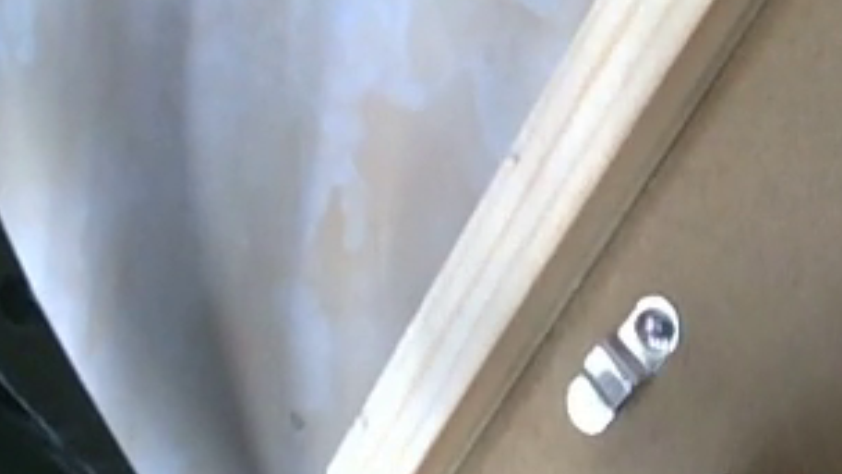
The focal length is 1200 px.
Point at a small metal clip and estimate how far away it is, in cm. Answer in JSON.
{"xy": [627, 358], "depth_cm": 16.7}
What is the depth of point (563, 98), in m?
0.164
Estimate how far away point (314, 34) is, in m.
0.216
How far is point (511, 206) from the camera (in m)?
0.173
